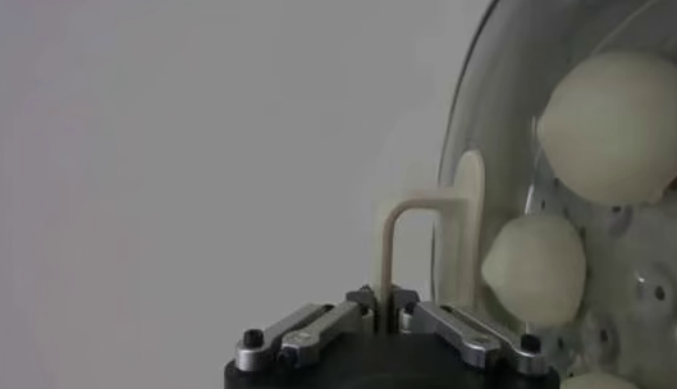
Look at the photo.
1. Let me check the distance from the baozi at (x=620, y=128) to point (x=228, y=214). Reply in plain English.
About 16.2 inches.
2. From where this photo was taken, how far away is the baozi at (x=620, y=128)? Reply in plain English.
7.2 inches or so.
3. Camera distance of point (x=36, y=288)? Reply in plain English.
19.6 inches, roughly.
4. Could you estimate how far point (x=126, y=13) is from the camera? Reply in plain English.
I'd estimate 18.7 inches.
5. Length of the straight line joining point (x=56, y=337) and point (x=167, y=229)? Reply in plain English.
Looks like 7.0 inches.
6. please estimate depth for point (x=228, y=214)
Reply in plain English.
It's 19.7 inches away.
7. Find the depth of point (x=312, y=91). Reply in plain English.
It's 19.4 inches away.
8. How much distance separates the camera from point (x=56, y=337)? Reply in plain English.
The camera is 19.8 inches from point (x=56, y=337).
